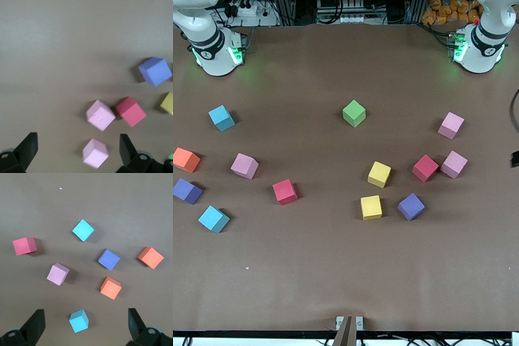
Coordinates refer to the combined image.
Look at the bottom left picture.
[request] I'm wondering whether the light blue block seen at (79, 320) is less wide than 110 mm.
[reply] Yes
